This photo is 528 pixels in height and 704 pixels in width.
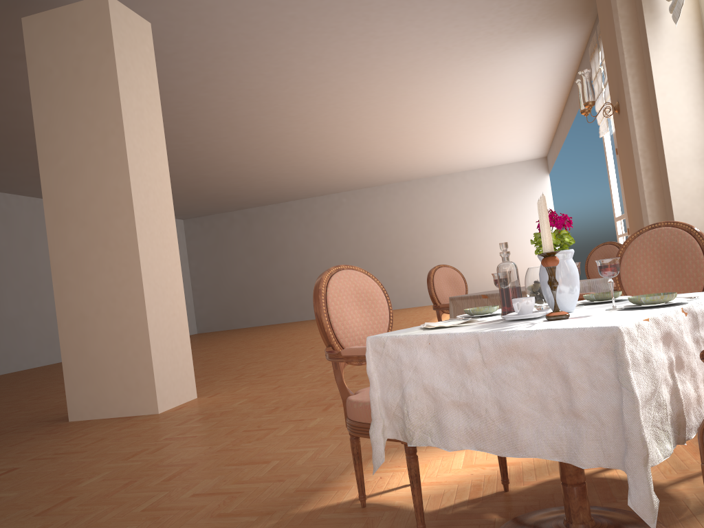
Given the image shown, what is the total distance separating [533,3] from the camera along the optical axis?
7452mm

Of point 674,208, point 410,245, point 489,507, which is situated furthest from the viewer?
point 410,245

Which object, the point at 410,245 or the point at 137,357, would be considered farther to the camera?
the point at 410,245

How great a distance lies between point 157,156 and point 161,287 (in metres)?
1.24

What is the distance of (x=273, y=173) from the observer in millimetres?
15497

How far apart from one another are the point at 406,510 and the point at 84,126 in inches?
177

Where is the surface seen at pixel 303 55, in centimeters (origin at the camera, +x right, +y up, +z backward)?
(-65, 288, -813)

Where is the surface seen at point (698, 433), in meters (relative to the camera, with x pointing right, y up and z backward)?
(0.74, -0.35, -1.30)

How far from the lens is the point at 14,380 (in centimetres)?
1089

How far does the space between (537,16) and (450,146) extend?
7135mm

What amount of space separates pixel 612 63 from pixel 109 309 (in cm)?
456

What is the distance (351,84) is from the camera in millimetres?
9555

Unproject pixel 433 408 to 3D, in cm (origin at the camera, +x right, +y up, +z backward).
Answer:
(22, -37, -165)

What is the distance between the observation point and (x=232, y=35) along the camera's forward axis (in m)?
7.24

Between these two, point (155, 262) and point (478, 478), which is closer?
point (478, 478)

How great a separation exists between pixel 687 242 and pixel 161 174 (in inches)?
181

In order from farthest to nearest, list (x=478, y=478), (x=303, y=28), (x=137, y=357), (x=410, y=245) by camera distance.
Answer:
(x=410, y=245)
(x=303, y=28)
(x=137, y=357)
(x=478, y=478)

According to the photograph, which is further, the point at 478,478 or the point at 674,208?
the point at 674,208

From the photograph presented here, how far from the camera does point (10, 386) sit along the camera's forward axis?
31.9ft

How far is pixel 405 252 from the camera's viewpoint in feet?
63.6

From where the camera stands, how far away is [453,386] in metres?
1.60

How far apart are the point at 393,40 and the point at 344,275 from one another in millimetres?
6383

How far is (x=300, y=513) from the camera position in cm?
234
